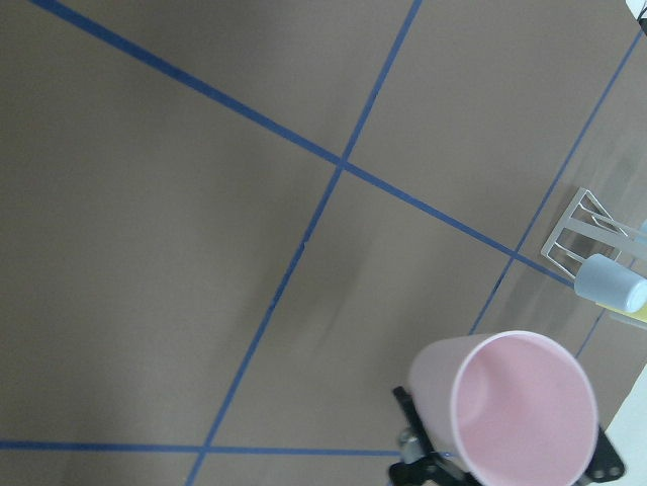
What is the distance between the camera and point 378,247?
24.46 inches

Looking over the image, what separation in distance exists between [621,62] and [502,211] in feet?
0.992

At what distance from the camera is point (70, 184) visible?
16.22 inches

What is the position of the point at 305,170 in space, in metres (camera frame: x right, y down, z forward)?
(-0.020, -0.084, 0.525)

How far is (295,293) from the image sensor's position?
1.905ft

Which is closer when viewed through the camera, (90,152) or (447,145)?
(90,152)

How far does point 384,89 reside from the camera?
0.537 meters

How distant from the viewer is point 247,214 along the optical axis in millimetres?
508

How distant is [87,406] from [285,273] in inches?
10.01

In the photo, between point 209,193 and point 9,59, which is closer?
point 9,59

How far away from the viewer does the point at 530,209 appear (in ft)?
2.479

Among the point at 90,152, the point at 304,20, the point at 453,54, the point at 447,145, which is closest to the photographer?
the point at 90,152

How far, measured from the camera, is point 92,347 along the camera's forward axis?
1.564 ft

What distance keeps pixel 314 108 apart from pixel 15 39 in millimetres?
269

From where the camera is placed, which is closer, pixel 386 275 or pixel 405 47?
pixel 405 47

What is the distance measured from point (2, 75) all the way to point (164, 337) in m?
0.287

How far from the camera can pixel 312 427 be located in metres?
0.686

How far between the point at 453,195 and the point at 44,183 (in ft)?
1.613

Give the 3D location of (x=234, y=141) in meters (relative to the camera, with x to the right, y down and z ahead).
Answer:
(-0.090, -0.105, 0.471)

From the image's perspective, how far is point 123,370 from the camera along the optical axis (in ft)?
1.650

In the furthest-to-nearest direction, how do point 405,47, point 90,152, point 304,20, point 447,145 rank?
point 447,145, point 405,47, point 304,20, point 90,152

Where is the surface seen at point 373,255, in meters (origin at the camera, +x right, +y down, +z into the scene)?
(0.065, 0.013, 0.623)

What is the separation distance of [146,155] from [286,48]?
0.562 ft
